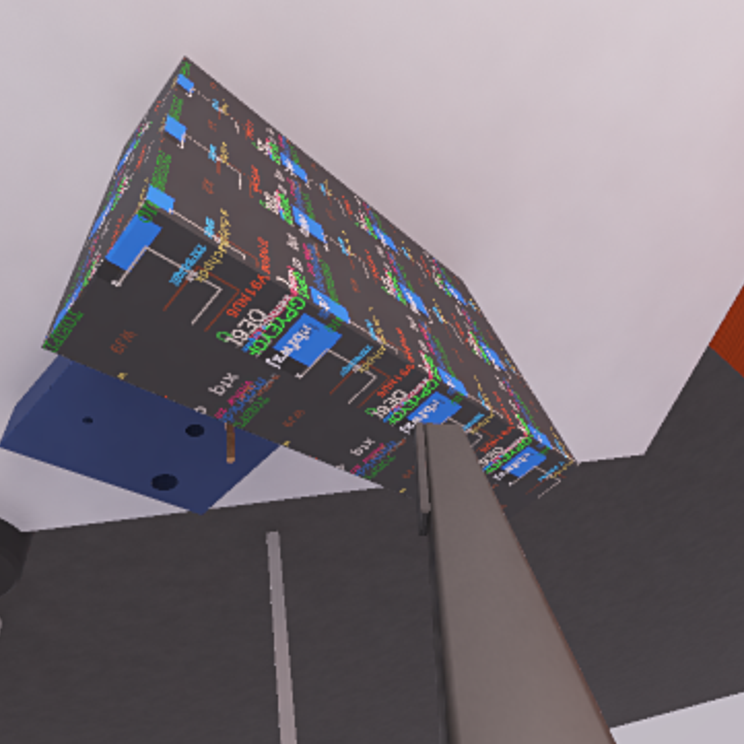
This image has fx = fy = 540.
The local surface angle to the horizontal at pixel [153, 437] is 0°.
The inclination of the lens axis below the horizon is 47°.
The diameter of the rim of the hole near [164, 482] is 1.5 cm.
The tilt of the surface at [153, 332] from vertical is 90°.
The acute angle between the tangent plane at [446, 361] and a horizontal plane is 90°.
